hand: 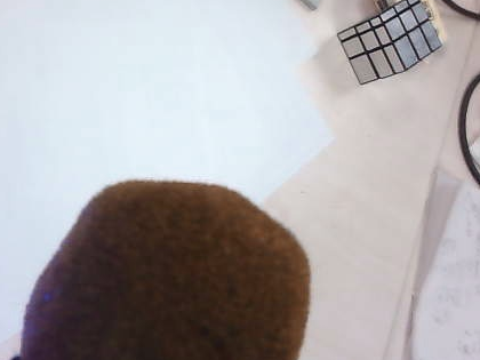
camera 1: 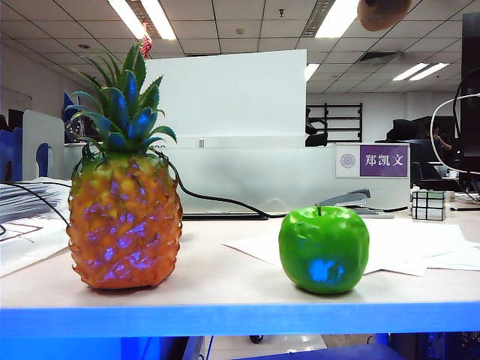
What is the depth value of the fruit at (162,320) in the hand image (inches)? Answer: 3.3 in.
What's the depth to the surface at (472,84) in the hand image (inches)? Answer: I'd estimate 24.2 in.
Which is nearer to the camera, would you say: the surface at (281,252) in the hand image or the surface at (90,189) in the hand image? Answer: It's the surface at (281,252) in the hand image.
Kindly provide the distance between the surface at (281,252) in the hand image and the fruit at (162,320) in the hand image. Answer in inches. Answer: It's about 1.0 in.
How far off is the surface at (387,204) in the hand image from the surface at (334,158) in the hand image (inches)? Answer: That's roughly 3.1 in.
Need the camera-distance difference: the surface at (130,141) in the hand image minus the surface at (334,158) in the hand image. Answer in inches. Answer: Estimated -3.9 in.
